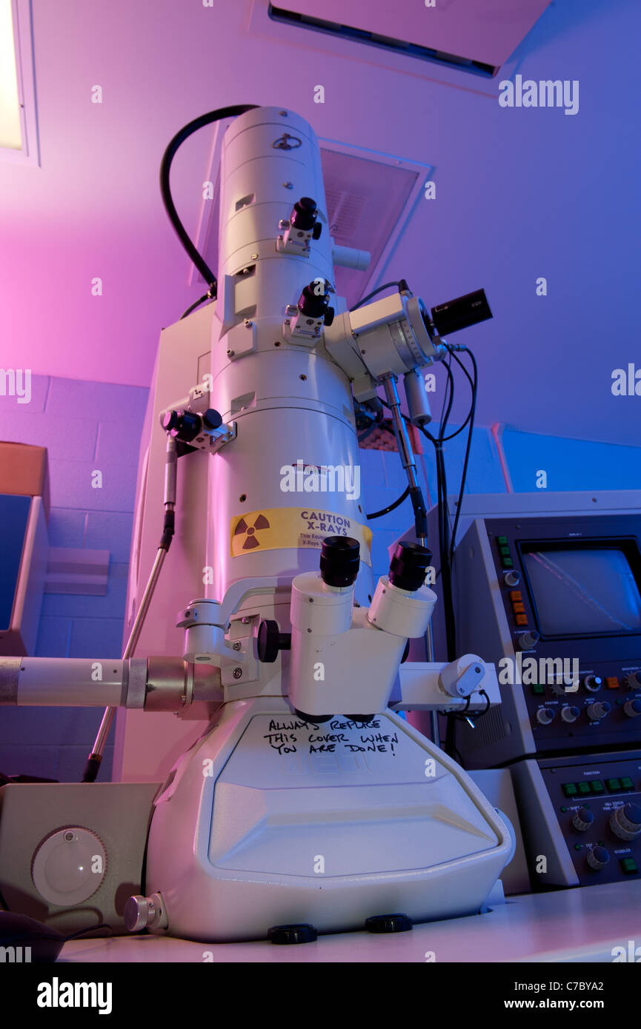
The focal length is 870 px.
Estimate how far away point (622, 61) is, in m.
2.272
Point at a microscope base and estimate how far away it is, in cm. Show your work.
Pixel: (319, 826)
Edges: (152, 830), (507, 823)
Apparent size = sqrt((507 - 152)^2 + (830 - 823)^2) = 355 px
Real size: about 41.9 cm
Distance from the camera = focal length * real size / apparent size = 870 * 41.9 / 355 = 102.7 cm
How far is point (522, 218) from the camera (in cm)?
269.6
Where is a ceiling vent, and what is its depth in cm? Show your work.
Pixel: (350, 208)
Edges: (200, 220), (414, 202)
Apparent size = sqrt((414 - 200)^2 + (220 - 202)^2) = 215 px
Real size: about 65.0 cm
Distance from the camera = focal length * real size / apparent size = 870 * 65.0 / 215 = 263.0 cm
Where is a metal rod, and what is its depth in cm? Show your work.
Pixel: (142, 606)
Edges: (93, 779), (173, 440)
Apparent size = sqrt((173 - 93)^2 + (779 - 440)^2) = 348 px
Real size: about 59.8 cm
Distance from the camera = focal length * real size / apparent size = 870 * 59.8 / 348 = 149.5 cm
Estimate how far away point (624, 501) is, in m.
1.870
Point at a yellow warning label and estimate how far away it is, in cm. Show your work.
Pixel: (294, 530)
Edges: (231, 530), (371, 531)
Apparent size = sqrt((371 - 231)^2 + (531 - 530)^2) = 140 px
Real size: about 20.9 cm
Distance from the camera = focal length * real size / apparent size = 870 * 20.9 / 140 = 129.9 cm
